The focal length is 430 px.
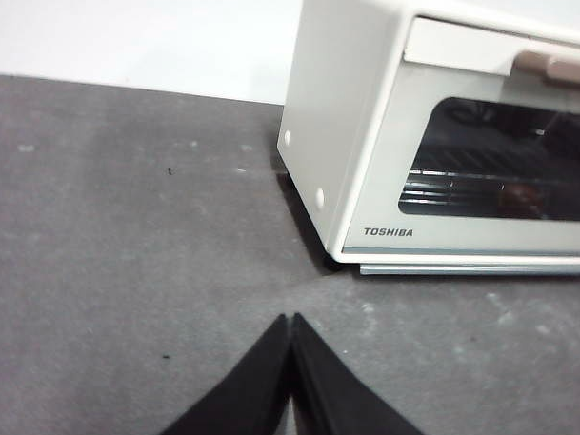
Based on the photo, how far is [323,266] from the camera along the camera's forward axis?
1.197 ft

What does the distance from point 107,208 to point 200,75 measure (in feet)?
1.212

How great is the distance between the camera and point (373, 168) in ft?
0.947

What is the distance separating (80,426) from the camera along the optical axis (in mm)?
215

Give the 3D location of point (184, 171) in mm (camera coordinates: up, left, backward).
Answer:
(49, 114, -467)

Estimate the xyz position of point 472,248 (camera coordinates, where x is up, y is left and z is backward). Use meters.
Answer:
(-0.026, -0.150, -0.356)

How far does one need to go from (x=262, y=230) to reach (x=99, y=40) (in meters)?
0.427

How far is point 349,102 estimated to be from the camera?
0.299 m

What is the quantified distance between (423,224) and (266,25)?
1.537 feet

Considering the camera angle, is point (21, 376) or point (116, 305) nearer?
point (21, 376)

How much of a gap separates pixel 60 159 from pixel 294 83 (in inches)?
9.77

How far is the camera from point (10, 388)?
0.225 metres

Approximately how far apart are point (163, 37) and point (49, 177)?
327 mm

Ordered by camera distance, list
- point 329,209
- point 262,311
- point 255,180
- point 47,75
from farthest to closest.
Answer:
point 47,75
point 255,180
point 329,209
point 262,311

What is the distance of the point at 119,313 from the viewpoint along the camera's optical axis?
11.12 inches

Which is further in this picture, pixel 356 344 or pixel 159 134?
pixel 159 134

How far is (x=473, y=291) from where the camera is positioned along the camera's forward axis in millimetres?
375

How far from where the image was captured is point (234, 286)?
0.324 metres

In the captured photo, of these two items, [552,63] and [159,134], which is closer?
[552,63]

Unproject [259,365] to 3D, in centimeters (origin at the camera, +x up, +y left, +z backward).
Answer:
(-3.1, 0.6, -9.0)

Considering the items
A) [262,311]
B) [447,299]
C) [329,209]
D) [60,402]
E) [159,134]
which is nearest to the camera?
[60,402]

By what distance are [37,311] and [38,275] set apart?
0.036m

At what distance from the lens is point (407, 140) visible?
0.282 m
